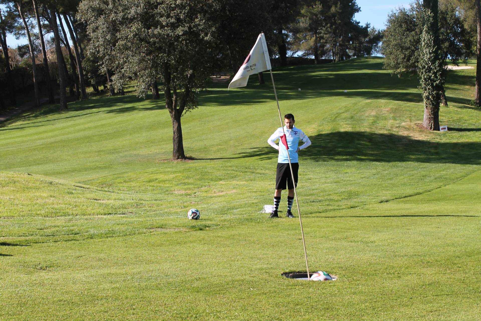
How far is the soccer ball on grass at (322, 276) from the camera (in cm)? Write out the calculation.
Edge pixels: (309, 278), (332, 278)
True span ≈ 30.6 cm
Span in the image = 332 − 309 = 23 px
Focal length ≈ 460 px
Depth = focal length × true span ÷ span in the image = 460 × 30.6 ÷ 23 = 612.0 cm
